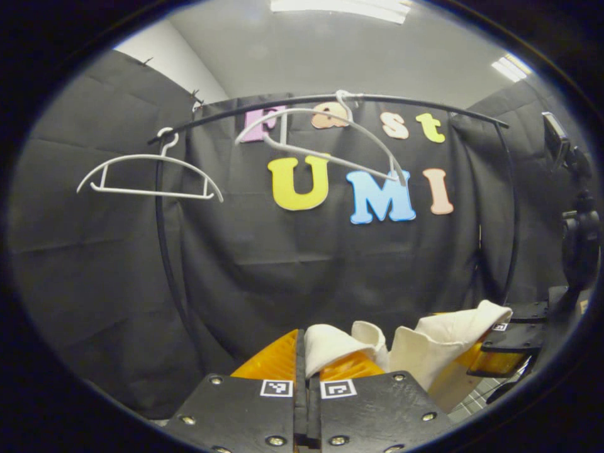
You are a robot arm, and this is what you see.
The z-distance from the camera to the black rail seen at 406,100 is 32.7cm.
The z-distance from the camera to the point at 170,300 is 73.8cm.
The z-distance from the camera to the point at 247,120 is 106.2cm.
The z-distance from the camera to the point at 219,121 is 104.3cm.
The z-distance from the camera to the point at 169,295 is 74.5cm.
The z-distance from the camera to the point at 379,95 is 33.1cm.
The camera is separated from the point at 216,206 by 93.8cm.
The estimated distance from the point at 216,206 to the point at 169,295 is 55.2cm.
